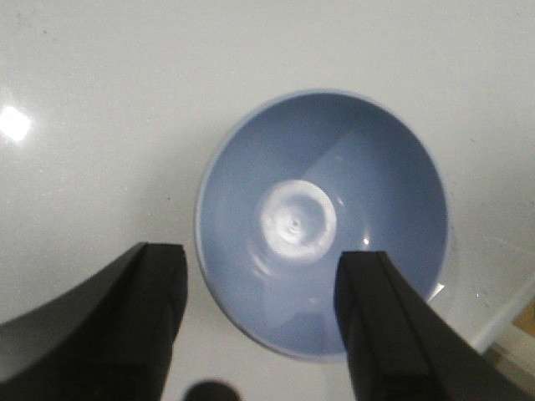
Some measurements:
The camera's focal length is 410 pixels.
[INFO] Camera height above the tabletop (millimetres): 270
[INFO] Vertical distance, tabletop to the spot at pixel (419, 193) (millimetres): 55
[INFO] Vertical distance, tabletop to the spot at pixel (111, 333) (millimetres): 180
